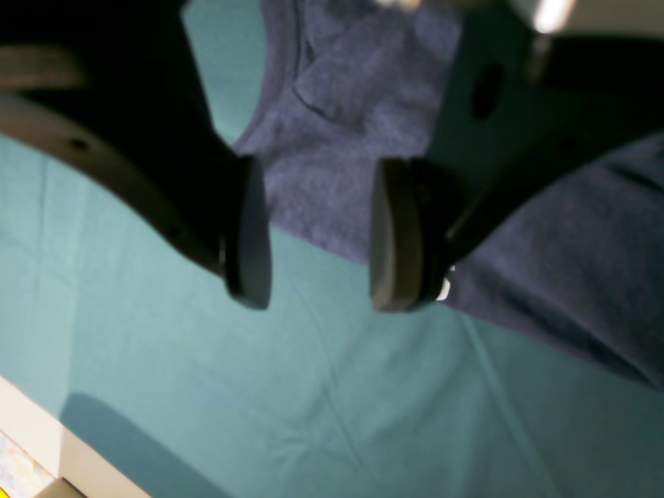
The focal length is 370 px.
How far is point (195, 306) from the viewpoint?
0.375 meters

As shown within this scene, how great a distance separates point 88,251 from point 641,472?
53.2 centimetres

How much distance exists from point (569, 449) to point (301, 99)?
12.59 inches

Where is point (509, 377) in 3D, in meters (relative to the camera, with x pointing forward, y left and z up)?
(0.281, -0.131, -0.096)

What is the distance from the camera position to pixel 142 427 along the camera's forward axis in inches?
18.31

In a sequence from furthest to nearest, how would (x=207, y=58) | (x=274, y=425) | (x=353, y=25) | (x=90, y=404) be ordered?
1. (x=90, y=404)
2. (x=274, y=425)
3. (x=207, y=58)
4. (x=353, y=25)

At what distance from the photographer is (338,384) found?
1.112 ft

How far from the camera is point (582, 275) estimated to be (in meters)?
0.228

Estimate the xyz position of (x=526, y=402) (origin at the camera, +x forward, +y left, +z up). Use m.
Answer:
(0.281, -0.144, -0.114)

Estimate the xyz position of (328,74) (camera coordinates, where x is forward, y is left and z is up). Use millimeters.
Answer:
(251, 3, 118)

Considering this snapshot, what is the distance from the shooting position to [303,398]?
0.358m

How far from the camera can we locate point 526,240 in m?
0.234

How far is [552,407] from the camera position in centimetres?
27.6

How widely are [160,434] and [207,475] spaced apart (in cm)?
7.6

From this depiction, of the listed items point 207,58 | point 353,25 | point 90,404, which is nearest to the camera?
point 353,25

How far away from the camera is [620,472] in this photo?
0.271m

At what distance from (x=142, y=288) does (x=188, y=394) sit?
13.2 cm

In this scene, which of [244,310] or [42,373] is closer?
[244,310]

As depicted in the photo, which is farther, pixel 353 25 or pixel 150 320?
pixel 150 320

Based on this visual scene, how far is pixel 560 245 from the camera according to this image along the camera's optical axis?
0.746ft

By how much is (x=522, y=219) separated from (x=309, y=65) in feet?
0.573

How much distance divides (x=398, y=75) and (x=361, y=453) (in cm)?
32.3

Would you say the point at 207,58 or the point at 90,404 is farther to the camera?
the point at 90,404
